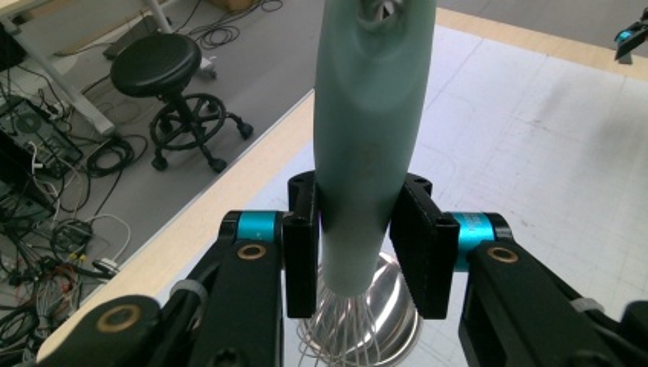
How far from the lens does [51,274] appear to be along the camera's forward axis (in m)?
1.145

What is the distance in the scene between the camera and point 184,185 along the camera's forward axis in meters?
1.335

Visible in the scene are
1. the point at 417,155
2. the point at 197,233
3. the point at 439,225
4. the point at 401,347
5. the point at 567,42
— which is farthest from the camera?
the point at 567,42

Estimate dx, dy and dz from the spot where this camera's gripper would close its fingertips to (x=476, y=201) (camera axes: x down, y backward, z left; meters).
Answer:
(0.017, -0.352, -0.204)

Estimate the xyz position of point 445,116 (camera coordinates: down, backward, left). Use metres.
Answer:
(-0.113, -0.563, -0.206)

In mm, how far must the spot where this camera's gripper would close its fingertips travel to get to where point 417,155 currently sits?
434

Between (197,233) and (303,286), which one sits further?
(197,233)

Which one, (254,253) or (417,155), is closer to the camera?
(254,253)

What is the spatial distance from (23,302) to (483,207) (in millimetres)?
1433

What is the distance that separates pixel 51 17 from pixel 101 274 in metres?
1.128

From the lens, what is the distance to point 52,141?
1.324 meters

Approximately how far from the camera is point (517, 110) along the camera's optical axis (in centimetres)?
55.5

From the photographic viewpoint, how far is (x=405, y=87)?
0.073 metres

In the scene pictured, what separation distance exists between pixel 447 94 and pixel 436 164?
0.540 feet

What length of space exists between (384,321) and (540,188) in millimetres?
295

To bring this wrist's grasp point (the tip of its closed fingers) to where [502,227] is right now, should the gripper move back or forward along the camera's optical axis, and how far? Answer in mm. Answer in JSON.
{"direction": "back", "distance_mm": 32}

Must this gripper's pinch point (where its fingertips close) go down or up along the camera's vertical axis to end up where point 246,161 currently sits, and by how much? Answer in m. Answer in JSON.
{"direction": "up", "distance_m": 0.045}

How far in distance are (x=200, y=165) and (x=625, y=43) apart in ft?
4.343

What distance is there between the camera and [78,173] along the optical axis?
1.421 meters

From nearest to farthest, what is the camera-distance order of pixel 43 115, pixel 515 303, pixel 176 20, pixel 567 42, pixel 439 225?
pixel 515 303
pixel 439 225
pixel 567 42
pixel 43 115
pixel 176 20

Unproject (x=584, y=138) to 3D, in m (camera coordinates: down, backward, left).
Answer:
(-0.070, -0.511, -0.404)

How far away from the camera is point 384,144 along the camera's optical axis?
8.0 centimetres

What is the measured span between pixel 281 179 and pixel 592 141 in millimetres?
482

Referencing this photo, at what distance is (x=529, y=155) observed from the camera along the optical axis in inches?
19.76

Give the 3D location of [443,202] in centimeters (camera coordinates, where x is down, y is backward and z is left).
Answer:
(2.7, -46.9, -16.9)

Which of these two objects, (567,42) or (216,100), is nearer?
(567,42)

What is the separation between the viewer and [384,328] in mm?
376
